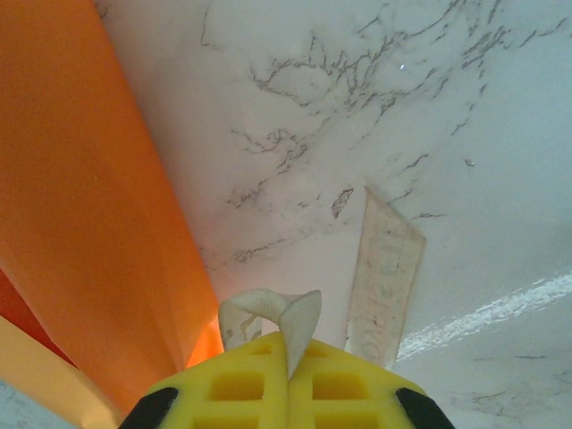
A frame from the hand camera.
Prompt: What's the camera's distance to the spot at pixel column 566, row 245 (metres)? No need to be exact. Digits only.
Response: 0.12

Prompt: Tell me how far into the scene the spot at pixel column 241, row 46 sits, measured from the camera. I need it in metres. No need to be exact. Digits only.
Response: 0.14

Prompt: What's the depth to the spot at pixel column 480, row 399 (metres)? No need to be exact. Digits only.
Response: 0.15

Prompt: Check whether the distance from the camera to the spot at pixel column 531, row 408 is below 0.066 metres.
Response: No.

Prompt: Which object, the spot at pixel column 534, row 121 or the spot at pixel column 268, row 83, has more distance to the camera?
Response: spot at pixel column 268, row 83

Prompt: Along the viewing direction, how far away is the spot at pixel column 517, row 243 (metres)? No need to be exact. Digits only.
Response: 0.13

